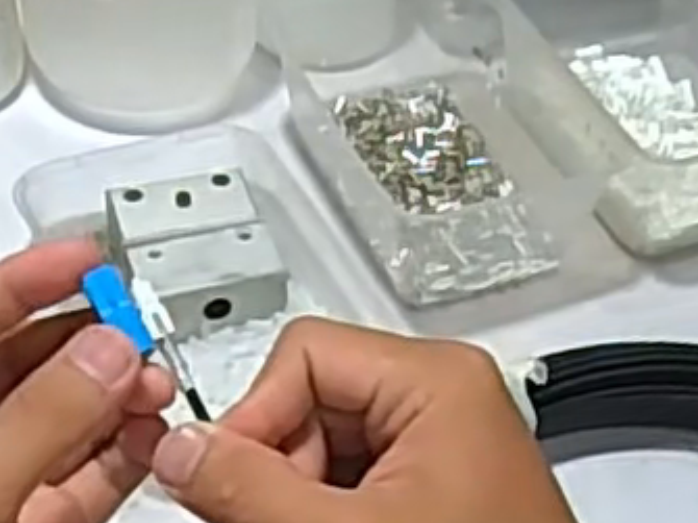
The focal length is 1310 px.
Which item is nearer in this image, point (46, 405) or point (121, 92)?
point (46, 405)

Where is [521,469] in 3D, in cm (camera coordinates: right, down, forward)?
(4.5, 5.4, 34.0)

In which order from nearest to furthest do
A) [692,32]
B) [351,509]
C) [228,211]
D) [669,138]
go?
[351,509]
[228,211]
[669,138]
[692,32]

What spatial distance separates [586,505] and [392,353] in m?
0.198

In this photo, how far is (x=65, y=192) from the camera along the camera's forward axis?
59.6cm

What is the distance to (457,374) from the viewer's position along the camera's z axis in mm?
343

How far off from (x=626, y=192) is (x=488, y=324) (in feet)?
0.301

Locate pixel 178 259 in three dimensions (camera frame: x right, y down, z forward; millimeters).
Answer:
(-73, -1, 564)

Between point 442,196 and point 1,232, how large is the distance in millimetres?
205

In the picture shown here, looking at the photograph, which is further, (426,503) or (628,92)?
(628,92)

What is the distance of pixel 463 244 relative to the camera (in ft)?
2.015

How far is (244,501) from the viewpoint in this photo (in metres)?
0.326

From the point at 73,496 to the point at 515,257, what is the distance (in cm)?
29.2

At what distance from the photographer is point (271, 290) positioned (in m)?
0.573

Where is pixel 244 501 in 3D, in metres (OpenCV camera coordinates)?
(-0.026, 0.059, 0.326)

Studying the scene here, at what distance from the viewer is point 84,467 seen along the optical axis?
0.377 metres

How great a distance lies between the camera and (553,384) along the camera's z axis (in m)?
0.508

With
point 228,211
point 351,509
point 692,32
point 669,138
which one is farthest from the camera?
point 692,32

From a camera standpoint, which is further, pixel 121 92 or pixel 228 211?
pixel 121 92

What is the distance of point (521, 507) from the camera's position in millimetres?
334

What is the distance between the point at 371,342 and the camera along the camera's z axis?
348 mm

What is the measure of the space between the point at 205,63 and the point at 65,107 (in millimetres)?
77

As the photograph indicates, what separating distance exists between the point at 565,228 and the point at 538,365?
13.2 centimetres
